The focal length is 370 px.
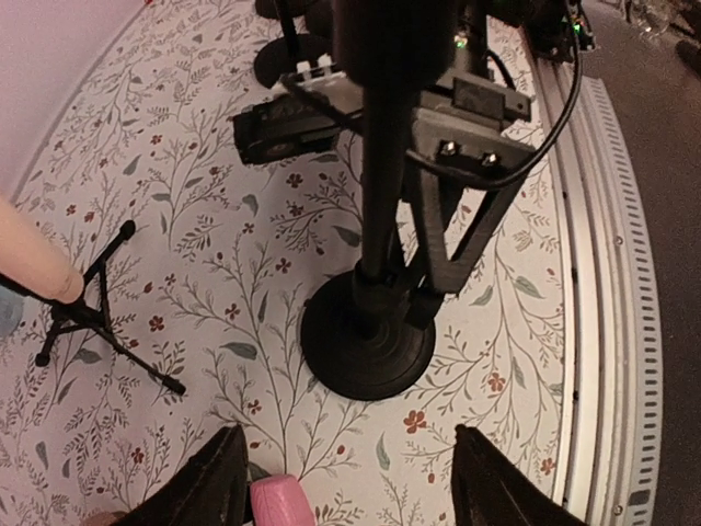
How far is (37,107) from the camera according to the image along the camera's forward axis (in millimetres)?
429

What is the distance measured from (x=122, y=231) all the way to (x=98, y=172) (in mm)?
132

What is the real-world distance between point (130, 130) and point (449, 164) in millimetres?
444

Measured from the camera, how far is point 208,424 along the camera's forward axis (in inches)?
11.24

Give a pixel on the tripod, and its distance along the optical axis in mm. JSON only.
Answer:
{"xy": [96, 318], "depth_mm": 293}

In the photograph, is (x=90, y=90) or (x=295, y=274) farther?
(x=90, y=90)

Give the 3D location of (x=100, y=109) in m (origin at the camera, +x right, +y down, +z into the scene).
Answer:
(-0.371, -0.224, 0.448)

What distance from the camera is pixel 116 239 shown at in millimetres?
330

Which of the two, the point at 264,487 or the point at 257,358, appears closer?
the point at 264,487

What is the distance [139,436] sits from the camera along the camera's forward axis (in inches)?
11.02

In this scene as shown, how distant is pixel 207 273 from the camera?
339 millimetres

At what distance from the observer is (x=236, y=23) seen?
1.655 feet

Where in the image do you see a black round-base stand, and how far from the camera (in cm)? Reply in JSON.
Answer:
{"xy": [368, 342], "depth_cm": 29.3}

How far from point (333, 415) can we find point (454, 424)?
100mm

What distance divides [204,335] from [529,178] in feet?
1.202

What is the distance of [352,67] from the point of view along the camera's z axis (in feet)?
0.214

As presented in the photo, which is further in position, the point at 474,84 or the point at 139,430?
the point at 139,430

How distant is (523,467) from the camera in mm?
259

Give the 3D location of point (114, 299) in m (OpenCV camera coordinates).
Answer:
(-0.239, 0.043, 0.332)
